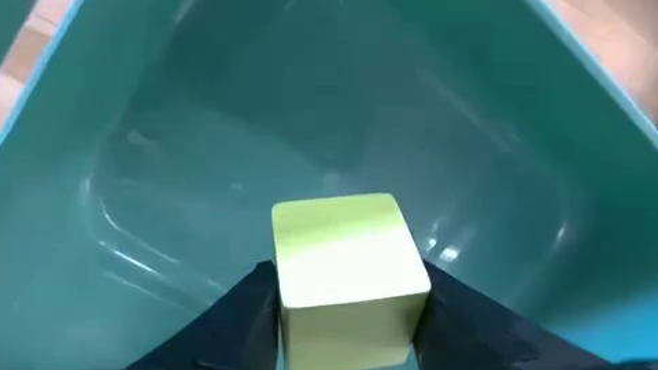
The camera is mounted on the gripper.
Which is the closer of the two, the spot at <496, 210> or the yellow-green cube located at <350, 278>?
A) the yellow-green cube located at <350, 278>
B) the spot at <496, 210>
A) the yellow-green cube located at <350, 278>
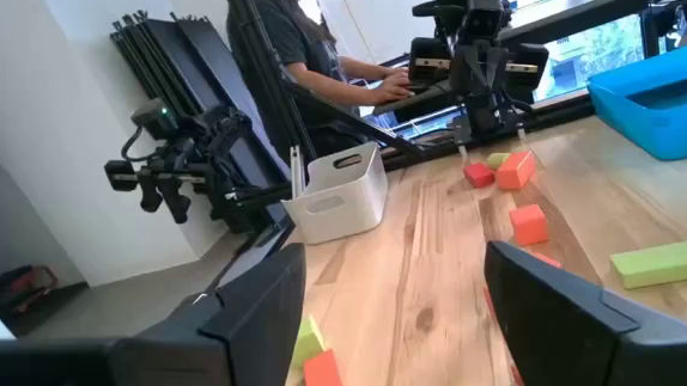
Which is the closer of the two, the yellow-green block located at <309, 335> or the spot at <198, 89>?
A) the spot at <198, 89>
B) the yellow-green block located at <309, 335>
B) the yellow-green block located at <309, 335>
